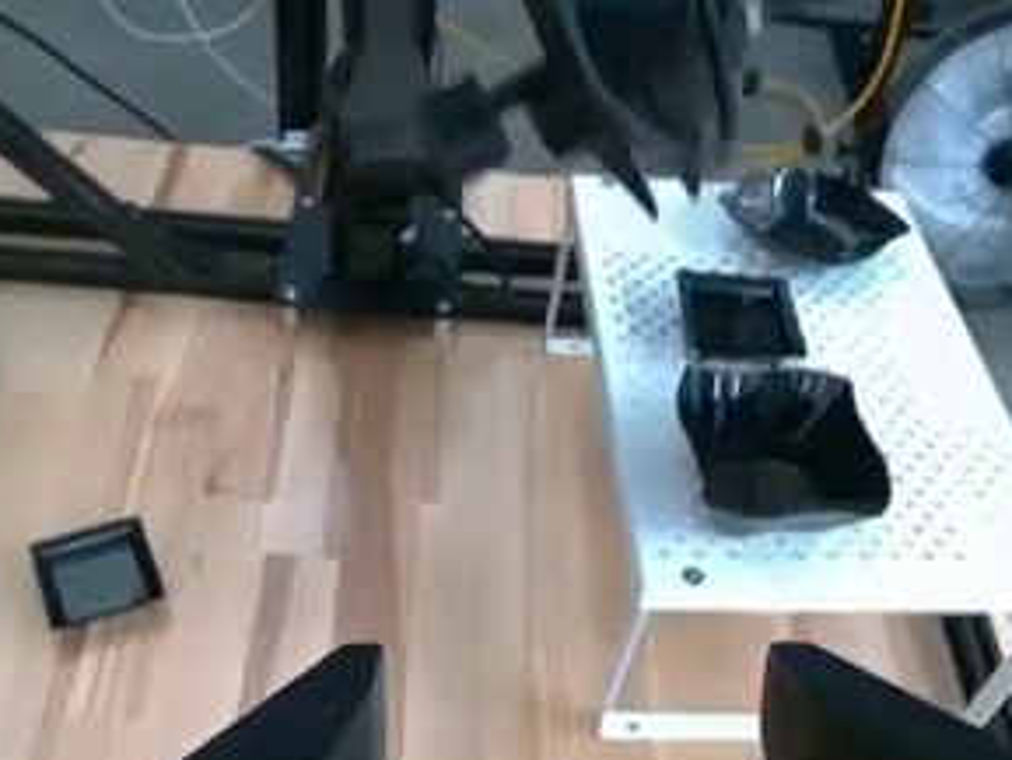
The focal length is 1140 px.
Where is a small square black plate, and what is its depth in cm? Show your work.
Pixel: (737, 313)
Edge pixels: (685, 313), (796, 321)
Span in pixels = √((796 − 685)² + (321 − 313)²) = 111 px
Real span ≈ 6.0 cm
Depth = focal length × real span ÷ span in pixels = 1140 × 6.0 ÷ 111 = 61.6 cm
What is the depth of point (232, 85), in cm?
254.4
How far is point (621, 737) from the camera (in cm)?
61.1
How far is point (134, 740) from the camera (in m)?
0.58
